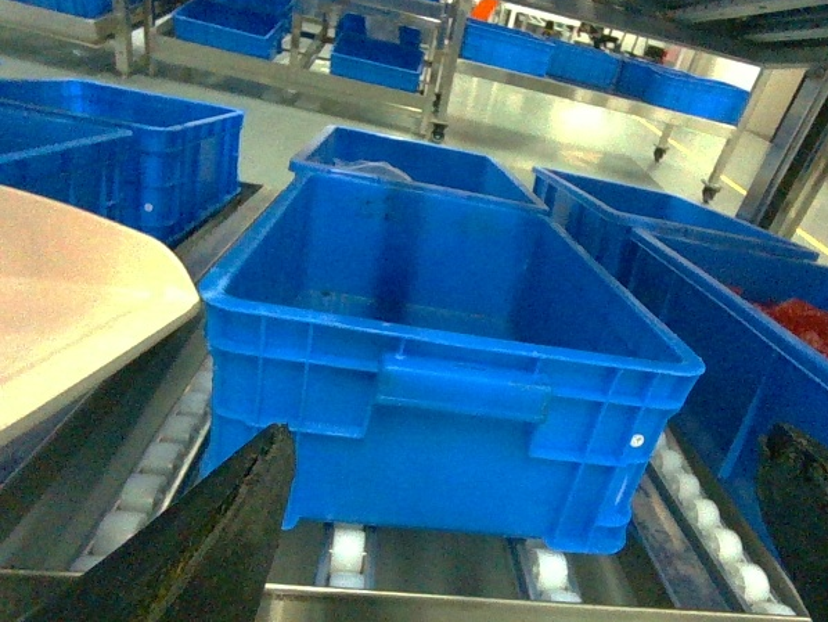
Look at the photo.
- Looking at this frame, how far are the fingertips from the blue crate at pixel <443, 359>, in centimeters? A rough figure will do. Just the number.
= 23
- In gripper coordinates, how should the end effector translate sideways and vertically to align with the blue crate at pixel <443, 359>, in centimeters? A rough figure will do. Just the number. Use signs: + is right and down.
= [-2, 12]
